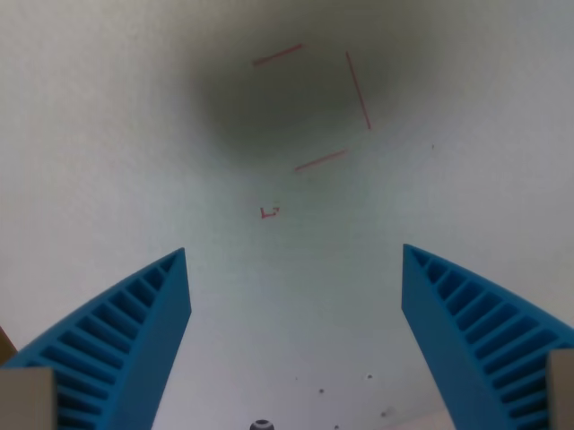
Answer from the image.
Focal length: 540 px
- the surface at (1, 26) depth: 28.4cm
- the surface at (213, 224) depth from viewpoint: 33.9cm
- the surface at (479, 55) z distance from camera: 30.0cm
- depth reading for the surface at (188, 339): 37.8cm
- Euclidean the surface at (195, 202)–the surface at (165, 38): 9.6cm
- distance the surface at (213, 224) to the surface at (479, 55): 18.2cm
